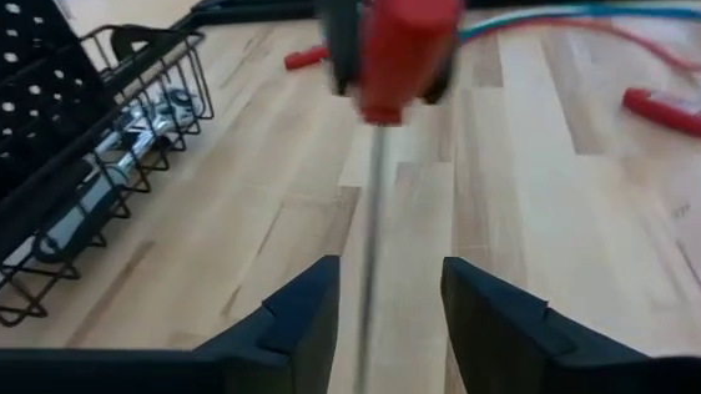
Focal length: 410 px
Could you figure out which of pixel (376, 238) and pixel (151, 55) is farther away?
pixel (151, 55)
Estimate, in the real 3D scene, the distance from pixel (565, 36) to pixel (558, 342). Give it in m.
0.498
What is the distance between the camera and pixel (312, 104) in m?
0.419
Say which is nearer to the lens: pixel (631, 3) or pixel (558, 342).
pixel (558, 342)
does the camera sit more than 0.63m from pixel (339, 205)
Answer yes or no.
no
